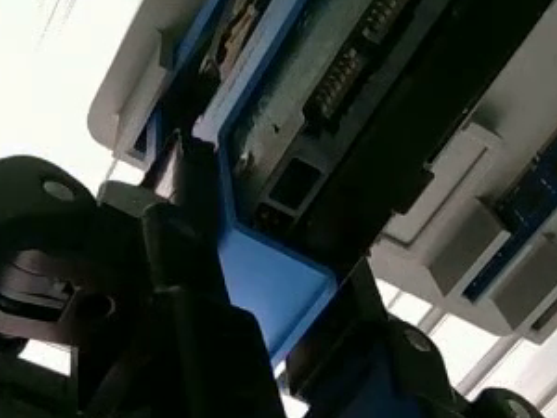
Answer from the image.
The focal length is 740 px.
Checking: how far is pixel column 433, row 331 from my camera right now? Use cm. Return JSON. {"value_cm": 33.2}
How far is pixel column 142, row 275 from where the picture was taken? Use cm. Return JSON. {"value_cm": 10.5}
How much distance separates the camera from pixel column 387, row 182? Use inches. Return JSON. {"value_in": 4.5}
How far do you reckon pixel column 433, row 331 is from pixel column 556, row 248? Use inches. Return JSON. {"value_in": 2.5}
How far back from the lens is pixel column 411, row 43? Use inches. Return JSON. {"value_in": 4.2}
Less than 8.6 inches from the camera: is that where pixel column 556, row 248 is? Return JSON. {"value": false}
